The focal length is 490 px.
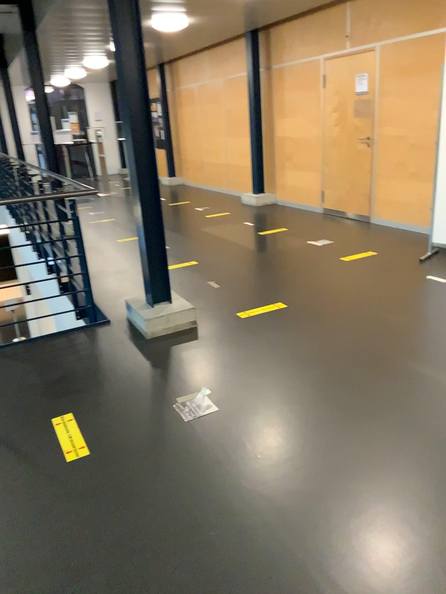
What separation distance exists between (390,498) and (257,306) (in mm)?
2081

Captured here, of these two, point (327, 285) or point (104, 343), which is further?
point (327, 285)

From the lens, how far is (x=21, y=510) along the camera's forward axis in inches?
75.8

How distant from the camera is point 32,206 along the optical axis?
10.9 ft

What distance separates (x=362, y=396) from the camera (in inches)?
99.3

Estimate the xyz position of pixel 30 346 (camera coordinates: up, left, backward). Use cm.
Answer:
(-38, 132, -340)

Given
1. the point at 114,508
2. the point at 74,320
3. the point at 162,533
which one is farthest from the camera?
the point at 74,320

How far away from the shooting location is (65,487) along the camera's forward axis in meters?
2.03

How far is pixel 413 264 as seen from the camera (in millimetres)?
4539

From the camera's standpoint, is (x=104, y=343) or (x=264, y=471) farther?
(x=104, y=343)

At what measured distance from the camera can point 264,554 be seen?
166 centimetres

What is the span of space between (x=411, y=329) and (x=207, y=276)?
6.50 feet

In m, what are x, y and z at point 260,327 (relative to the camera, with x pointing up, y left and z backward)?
(-0.26, -0.27, -3.45)

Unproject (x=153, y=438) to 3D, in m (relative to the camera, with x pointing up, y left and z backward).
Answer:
(-0.70, 0.32, -2.31)

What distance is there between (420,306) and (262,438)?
1.94 metres

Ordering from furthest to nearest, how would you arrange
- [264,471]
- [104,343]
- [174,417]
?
[104,343] → [174,417] → [264,471]

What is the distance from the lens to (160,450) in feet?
7.31

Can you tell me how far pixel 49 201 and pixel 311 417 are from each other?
2.23 m

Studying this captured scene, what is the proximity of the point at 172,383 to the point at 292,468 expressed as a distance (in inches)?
38.7

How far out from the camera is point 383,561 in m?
1.60

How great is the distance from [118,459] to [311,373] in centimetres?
118

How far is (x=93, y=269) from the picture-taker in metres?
4.98

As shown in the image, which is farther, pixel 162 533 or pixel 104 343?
pixel 104 343
